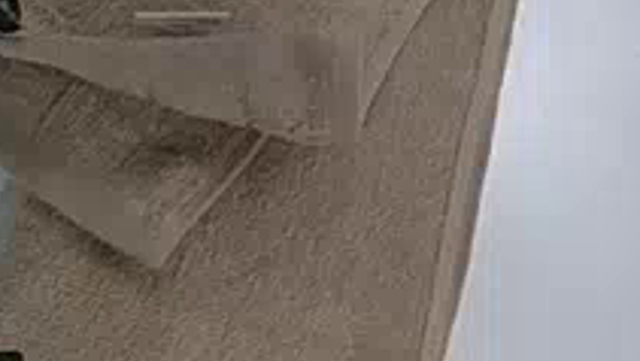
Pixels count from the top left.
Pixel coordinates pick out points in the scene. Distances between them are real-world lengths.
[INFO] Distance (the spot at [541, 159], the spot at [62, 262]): 21.0 centimeters
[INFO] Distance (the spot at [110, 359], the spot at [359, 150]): 11.7 centimeters
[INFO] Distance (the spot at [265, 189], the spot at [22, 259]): 8.4 centimeters
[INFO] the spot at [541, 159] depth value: 30.4 centimeters
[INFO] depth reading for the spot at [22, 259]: 19.8 centimeters
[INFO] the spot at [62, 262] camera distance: 20.2 centimeters
